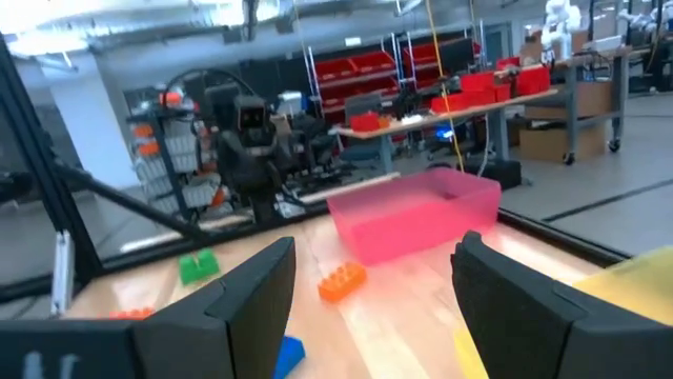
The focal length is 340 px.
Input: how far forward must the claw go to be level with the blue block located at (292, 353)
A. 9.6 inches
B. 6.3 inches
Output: B
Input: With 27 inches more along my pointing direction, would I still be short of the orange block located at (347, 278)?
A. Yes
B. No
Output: B
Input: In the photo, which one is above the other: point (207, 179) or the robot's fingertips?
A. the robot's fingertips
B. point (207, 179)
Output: B
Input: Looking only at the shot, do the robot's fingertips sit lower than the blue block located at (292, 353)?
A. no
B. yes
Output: A
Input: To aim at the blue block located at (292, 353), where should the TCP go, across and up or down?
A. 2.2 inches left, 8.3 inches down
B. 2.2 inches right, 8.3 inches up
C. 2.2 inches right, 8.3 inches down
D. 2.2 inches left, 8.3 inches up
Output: A
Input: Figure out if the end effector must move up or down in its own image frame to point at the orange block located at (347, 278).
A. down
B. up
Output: A
